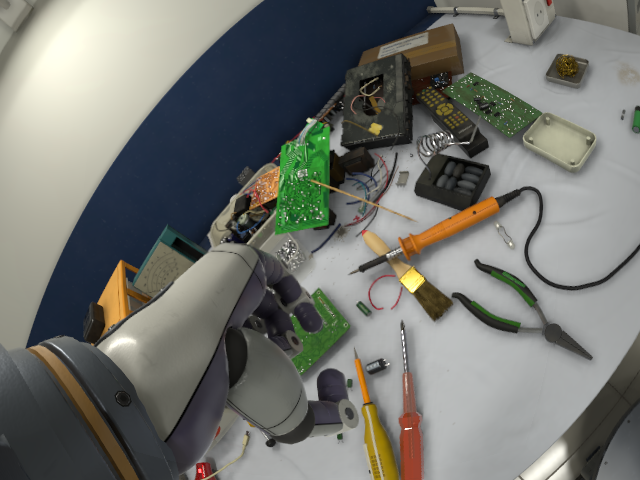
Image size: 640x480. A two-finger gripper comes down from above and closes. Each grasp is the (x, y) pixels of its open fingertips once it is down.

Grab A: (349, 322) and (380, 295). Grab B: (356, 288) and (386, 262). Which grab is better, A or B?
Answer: A

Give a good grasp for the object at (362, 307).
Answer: [[347, 323], [383, 295]]

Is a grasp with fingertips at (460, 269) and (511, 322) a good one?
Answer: No

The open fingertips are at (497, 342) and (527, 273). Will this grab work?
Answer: Yes

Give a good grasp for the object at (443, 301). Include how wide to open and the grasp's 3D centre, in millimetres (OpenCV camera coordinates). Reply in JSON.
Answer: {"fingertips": [[473, 331], [494, 258]], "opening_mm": 88, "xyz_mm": [181, 59, 296]}

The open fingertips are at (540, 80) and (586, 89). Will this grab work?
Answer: Yes

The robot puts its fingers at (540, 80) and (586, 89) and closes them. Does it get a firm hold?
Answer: Yes

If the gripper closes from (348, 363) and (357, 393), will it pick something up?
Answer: No

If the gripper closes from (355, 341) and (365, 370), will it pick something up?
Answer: No

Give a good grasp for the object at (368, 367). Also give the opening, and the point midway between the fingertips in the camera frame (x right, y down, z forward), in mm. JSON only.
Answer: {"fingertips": [[374, 353], [383, 380]], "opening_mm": 36, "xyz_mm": [69, 148, 327]}

